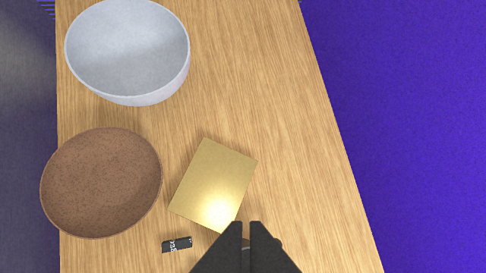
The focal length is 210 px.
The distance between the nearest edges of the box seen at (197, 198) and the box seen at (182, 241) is 3 centimeters.
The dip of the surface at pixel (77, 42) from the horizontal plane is 85°.
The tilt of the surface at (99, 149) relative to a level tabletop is 29°.
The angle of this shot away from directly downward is 18°.
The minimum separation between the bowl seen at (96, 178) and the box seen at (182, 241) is 6 centimeters.
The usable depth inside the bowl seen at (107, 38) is 10 centimeters.
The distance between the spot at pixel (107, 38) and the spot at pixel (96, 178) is 28 centimeters.
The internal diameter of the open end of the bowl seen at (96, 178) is 18 centimeters.
